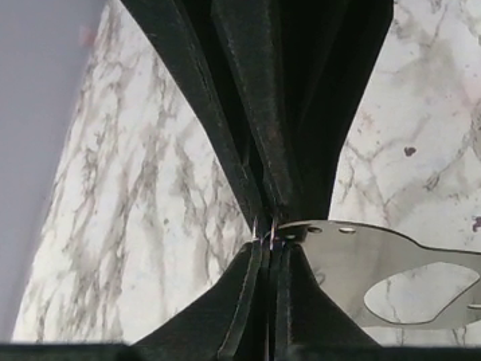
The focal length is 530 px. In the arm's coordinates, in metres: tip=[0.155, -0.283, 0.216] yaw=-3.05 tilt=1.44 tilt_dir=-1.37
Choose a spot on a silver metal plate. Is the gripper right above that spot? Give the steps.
Silver metal plate: pixel (351, 256)
Where the gripper would land: (337, 285)
Error right in the picture: about 0.010 m
Error up in the picture: about 0.006 m
Picture right, in the arm's axes = (cos(yaw), sin(yaw)) = (cos(-3.05), sin(-3.05)) = (-0.996, -0.091)
Picture up, in the arm's axes = (-sin(yaw), cos(yaw)) = (0.091, -0.996)
Move = error right * picture right + error up * picture up = 0.010 * (-0.996, -0.091) + 0.006 * (0.091, -0.996) = (-0.009, -0.007) m
New position = tip + move = (0.155, -0.283) + (-0.009, -0.007) = (0.146, -0.290) m
Distance to move = sqrt((-0.009)^2 + (-0.007)^2) = 0.011 m
Lined up (within 0.02 m)? 0.011 < 0.02, so yes
